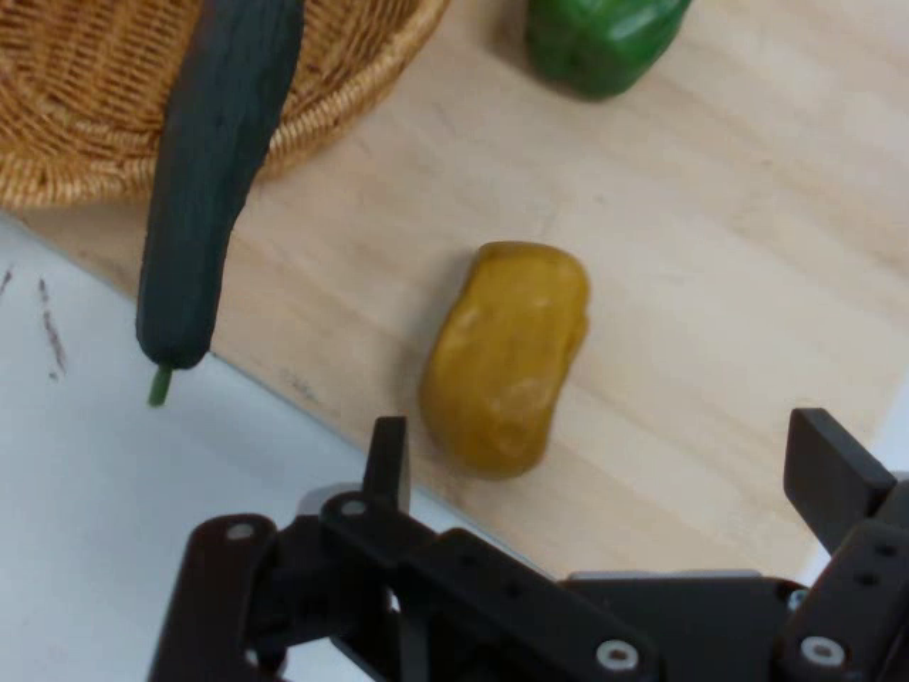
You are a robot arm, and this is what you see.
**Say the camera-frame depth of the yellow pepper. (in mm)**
308

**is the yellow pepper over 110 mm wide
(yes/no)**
No

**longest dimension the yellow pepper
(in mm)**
89

